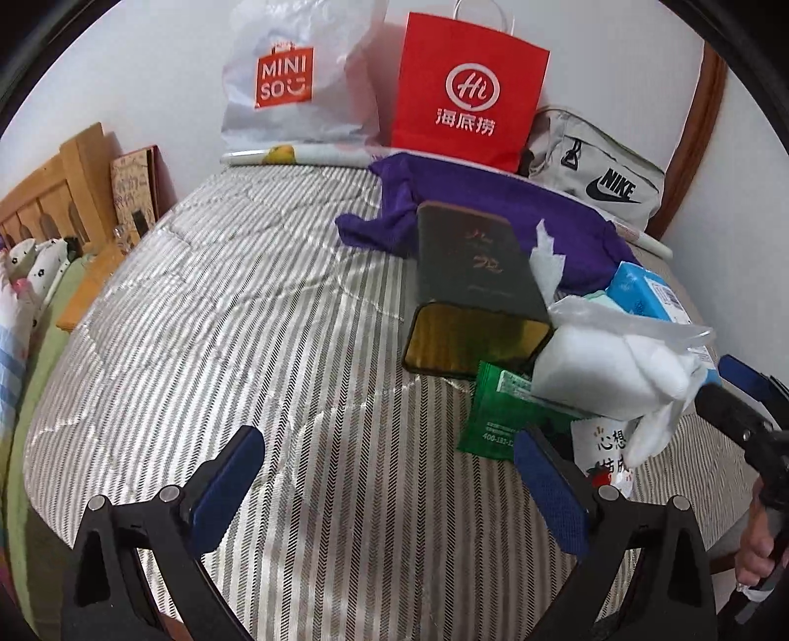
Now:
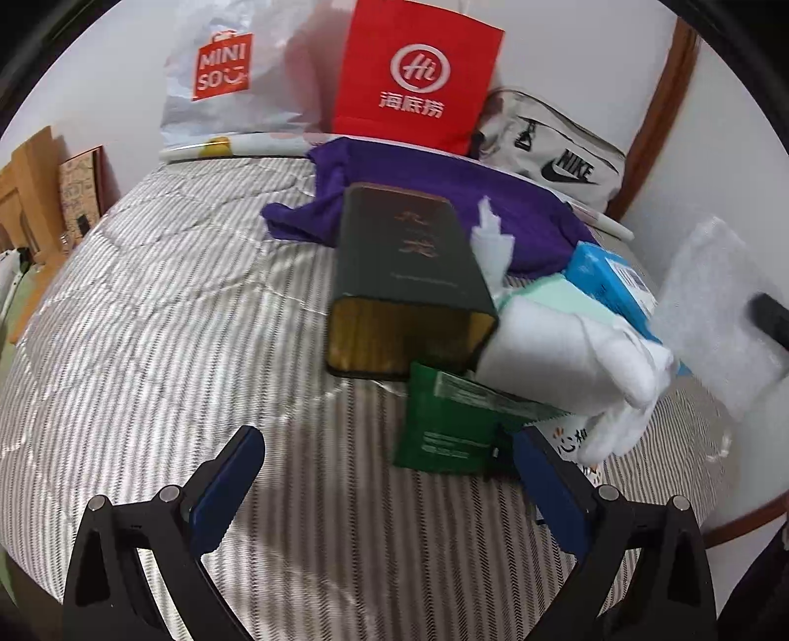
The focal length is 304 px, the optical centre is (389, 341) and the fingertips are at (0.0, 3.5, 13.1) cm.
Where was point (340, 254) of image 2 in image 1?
[417, 266]
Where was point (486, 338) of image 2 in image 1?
[542, 344]
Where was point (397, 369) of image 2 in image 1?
[463, 369]
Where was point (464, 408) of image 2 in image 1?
[520, 403]
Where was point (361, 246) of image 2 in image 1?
[435, 260]
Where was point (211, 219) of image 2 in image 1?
[283, 223]
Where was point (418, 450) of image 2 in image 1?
[480, 438]
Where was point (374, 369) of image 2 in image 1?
[443, 368]
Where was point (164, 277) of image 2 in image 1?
[242, 274]
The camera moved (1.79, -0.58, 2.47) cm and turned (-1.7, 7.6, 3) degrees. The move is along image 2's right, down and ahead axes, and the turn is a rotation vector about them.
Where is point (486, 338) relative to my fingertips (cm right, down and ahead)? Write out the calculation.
In image 1: (542, 344)
Lens distortion: small
Without the rotation = (542, 344) rotated by (1.7, -7.6, -3) degrees = (494, 328)
Parallax in y = 328 - 338 = -10 px
Pixels from centre = 328 - 341 = -13 px
Depth = (focal length * move down - pixels from centre * move ahead) / parallax = (304 * (-0.58) - (-13) * 2.47) / (-10) = (-176.32 - (-32.11)) / (-10) = -144.21 / (-10) = 14.4 cm
Right of the camera ≈ 4.8 cm
Down from the camera ≈ -0.2 cm
From the fingertips = (right, down, depth) - fingertips = (4.8, -0.2, 14.4) - (0.0, 3.5, 13.1) = (4.8, -3.7, 1.3) cm
Is that point where the fingertips would close? no
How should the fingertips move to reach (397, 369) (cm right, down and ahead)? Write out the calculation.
In image 1: (463, 369)
Lens distortion: too large to triangulate
Estimated depth ≈ 16.3 cm
Right of the camera = (x - centre x) * depth / focal length = (397 - 389) * 16.3 / 304 = 0.4 cm
Down from the camera = (y - centre y) * depth / focal length = (369 - 341) * 16.3 / 304 = 1.5 cm
From the fingertips = (right, down, depth) - fingertips = (0.4, 1.5, 16.3) - (0.0, 3.5, 13.1) = (0.4, -2.0, 3.2) cm
Is that point where the fingertips would close? no
